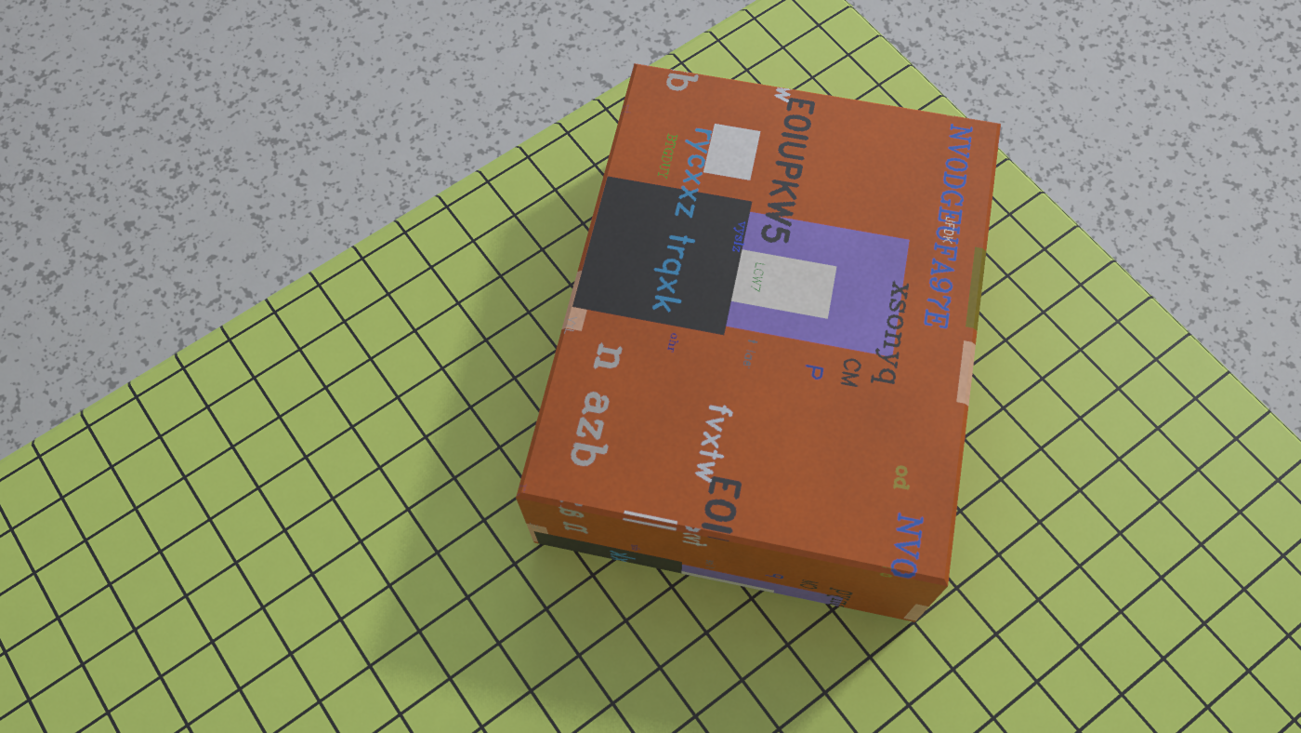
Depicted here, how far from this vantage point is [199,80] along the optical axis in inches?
42.98

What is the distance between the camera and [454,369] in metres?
0.22

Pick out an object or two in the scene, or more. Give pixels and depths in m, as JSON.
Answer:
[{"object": "box", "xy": [770, 344], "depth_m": 0.189}]

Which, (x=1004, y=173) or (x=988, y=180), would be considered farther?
(x=1004, y=173)

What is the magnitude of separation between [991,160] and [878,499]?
66 mm

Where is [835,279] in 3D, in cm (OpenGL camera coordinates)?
(3.1, 1.4, -19.4)

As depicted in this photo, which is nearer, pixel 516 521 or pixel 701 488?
pixel 701 488

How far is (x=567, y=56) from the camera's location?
109.6 cm

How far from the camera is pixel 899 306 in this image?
0.19 m

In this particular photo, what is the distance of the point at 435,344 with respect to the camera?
221 millimetres

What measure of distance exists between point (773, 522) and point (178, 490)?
0.11 metres

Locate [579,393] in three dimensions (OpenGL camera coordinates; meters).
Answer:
(-0.011, -0.004, -0.186)

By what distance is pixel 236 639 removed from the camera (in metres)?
0.20

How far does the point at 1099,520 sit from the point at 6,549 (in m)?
0.19

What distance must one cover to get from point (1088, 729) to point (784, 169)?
0.347ft

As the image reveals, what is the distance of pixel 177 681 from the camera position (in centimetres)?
19.6

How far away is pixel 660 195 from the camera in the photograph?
0.659 ft

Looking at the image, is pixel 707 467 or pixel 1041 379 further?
pixel 1041 379
